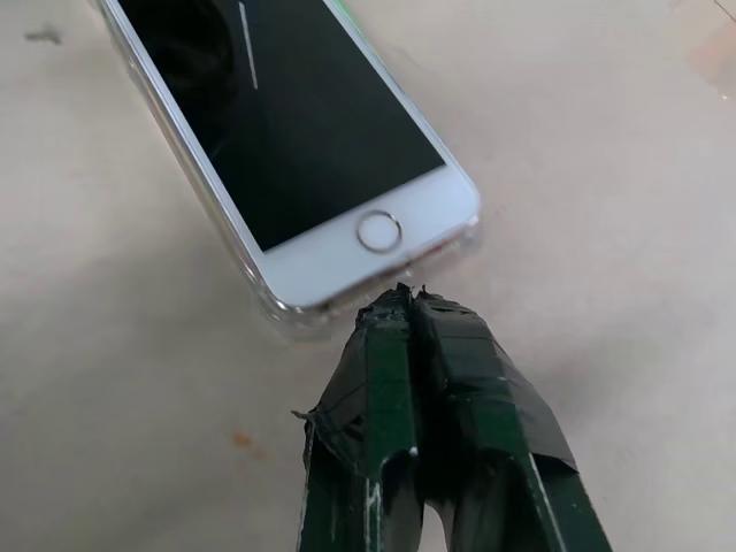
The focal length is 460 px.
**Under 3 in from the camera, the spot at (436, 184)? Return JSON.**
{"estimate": false}

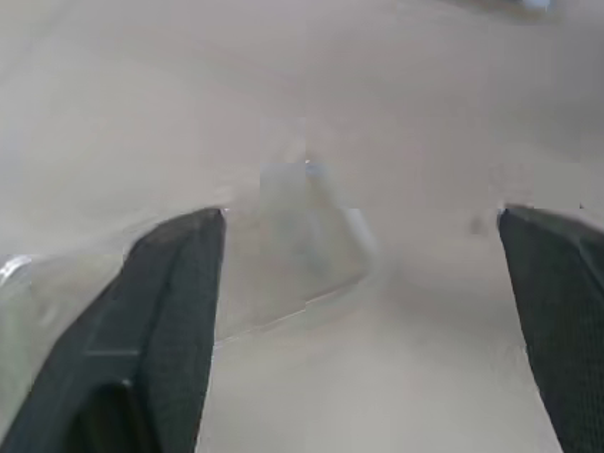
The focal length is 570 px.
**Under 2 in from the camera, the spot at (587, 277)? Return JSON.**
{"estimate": false}

